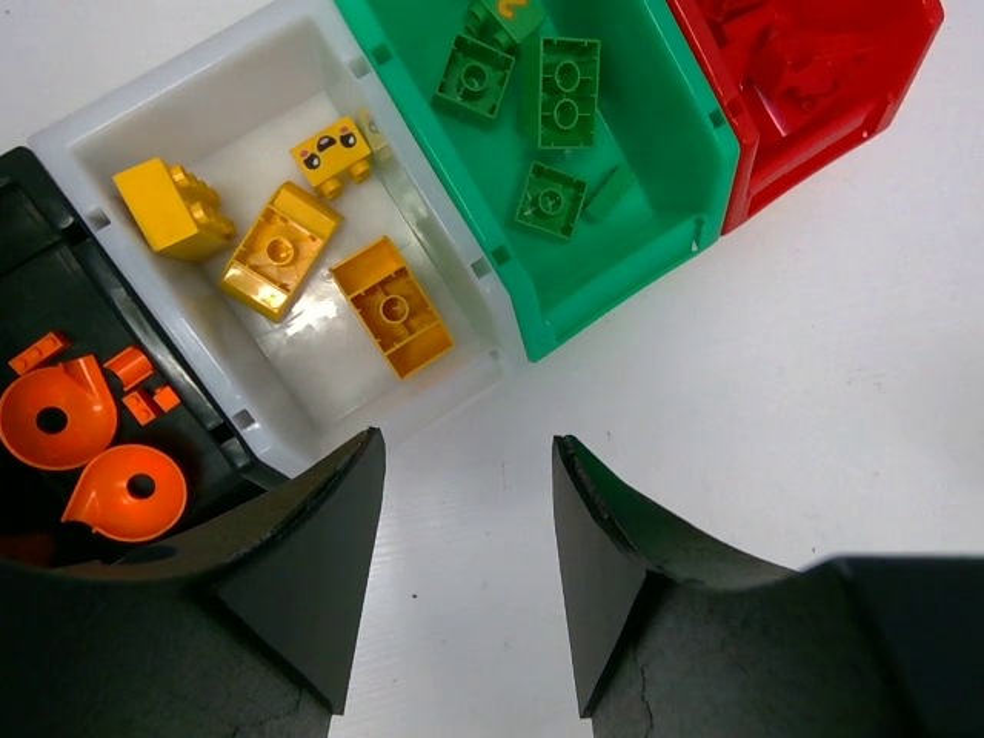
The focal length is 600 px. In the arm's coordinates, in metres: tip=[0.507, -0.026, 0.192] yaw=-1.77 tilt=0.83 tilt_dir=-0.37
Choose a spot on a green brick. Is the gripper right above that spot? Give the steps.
Green brick: at (561, 80)
Spot straight below the gripper: (426, 390)
Offset right in the picture ≈ 0.061 m
Offset up in the picture ≈ 0.145 m
Picture right, in the arm's axes = (cos(yaw), sin(yaw)) = (cos(-1.77), sin(-1.77)) = (-0.198, -0.980)
Picture up, in the arm's axes = (-sin(yaw), cos(yaw)) = (0.980, -0.198)
Move = offset right × picture right + offset up × picture up = 0.061 × (-0.198, -0.980) + 0.145 × (0.980, -0.198) = (0.130, -0.088) m
Goal = tip + move = (0.507, -0.026) + (0.130, -0.088) = (0.637, -0.114) m
Length of the move = √(0.130² + (-0.088)²) = 0.157 m
Lined up (within 0.02 m)? 0.157 ≥ 0.02, so no
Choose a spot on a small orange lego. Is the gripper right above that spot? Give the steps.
Small orange lego: at (340, 149)
Spot straight below the gripper: (426, 390)
Offset right in the picture ≈ -0.040 m
Offset up in the picture ≈ 0.109 m
Picture right, in the arm's axes = (cos(yaw), sin(yaw)) = (cos(-1.77), sin(-1.77)) = (-0.198, -0.980)
Picture up, in the arm's axes = (-sin(yaw), cos(yaw)) = (0.980, -0.198)
Move = offset right × picture right + offset up × picture up = -0.040 × (-0.198, -0.980) + 0.109 × (0.980, -0.198) = (0.115, 0.018) m
Goal = tip + move = (0.507, -0.026) + (0.115, 0.018) = (0.622, -0.008) m
Length of the move = √(0.115² + 0.018²) = 0.116 m
Lined up (within 0.02 m)? 0.116 ≥ 0.02, so no
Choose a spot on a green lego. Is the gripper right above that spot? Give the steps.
Green lego: at (551, 203)
Spot straight below the gripper: (426, 390)
Offset right in the picture ≈ 0.065 m
Offset up in the picture ≈ 0.094 m
Picture right, in the arm's axes = (cos(yaw), sin(yaw)) = (cos(-1.77), sin(-1.77)) = (-0.198, -0.980)
Picture up, in the arm's axes = (-sin(yaw), cos(yaw)) = (0.980, -0.198)
Move = offset right × picture right + offset up × picture up = 0.065 × (-0.198, -0.980) + 0.094 × (0.980, -0.198) = (0.079, -0.082) m
Goal = tip + move = (0.507, -0.026) + (0.079, -0.082) = (0.586, -0.108) m
Length of the move = √(0.079² + (-0.082)²) = 0.114 m
Lined up (within 0.02 m)? 0.114 ≥ 0.02, so no
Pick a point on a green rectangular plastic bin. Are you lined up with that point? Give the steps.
Green rectangular plastic bin: at (664, 126)
Spot straight below the gripper: (426, 390)
Offset right in the picture ≈ 0.109 m
Offset up in the picture ≈ 0.125 m
Picture right, in the arm's axes = (cos(yaw), sin(yaw)) = (cos(-1.77), sin(-1.77)) = (-0.198, -0.980)
Picture up, in the arm's axes = (-sin(yaw), cos(yaw)) = (0.980, -0.198)
Move = offset right × picture right + offset up × picture up = 0.109 × (-0.198, -0.980) + 0.125 × (0.980, -0.198) = (0.101, -0.132) m
Goal = tip + move = (0.507, -0.026) + (0.101, -0.132) = (0.608, -0.158) m
Length of the move = √(0.101² + (-0.132)²) = 0.166 m
Lined up (within 0.02 m)? 0.166 ≥ 0.02, so no
